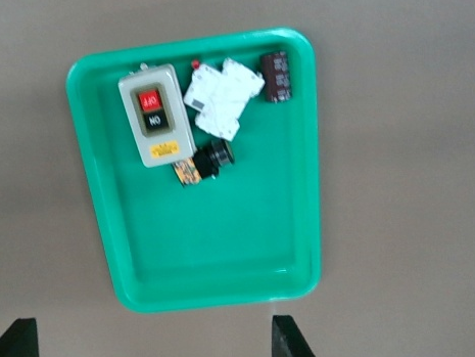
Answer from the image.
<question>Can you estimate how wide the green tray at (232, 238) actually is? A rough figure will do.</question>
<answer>Approximately 26 cm.</answer>
